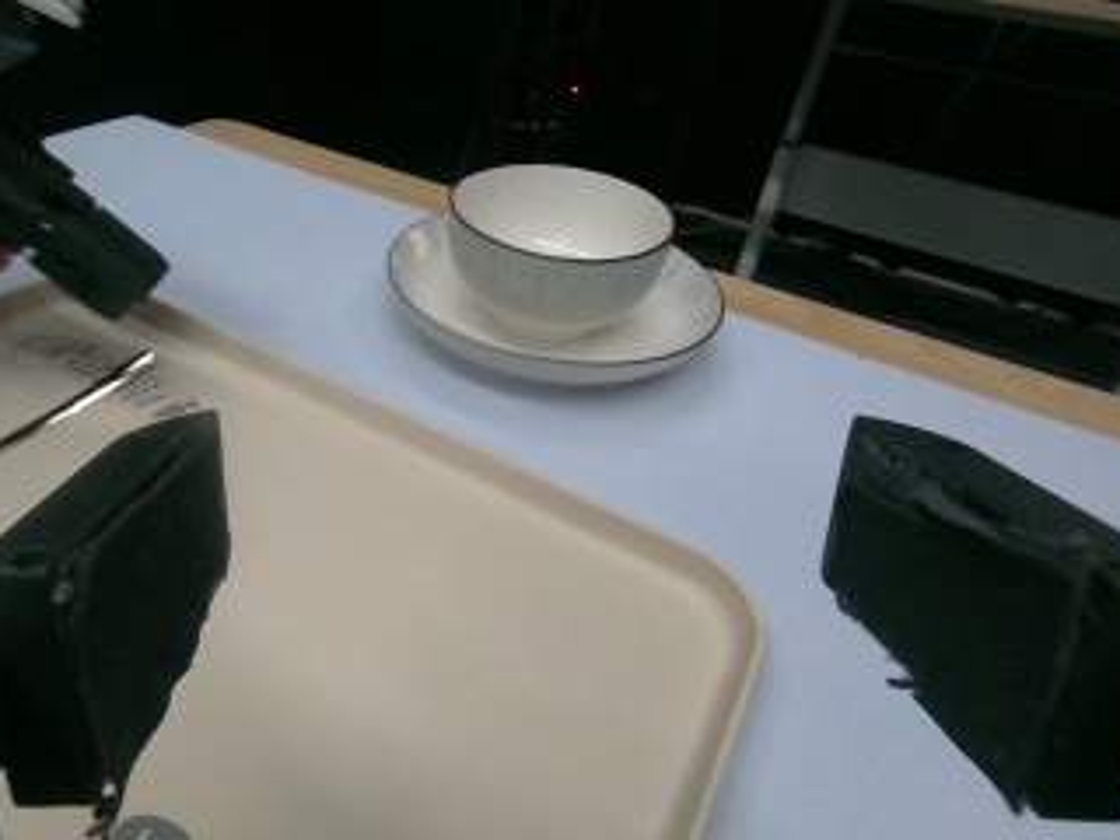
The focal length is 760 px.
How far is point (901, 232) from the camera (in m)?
1.58
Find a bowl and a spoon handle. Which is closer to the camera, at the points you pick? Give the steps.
Bowl: pixel (558, 229), depth ≈ 42.6 cm
Spoon handle: pixel (134, 365), depth ≈ 36.1 cm
Comparison: 36.1 < 42.6
Closer: spoon handle
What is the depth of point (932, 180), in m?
1.50
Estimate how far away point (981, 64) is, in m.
1.55
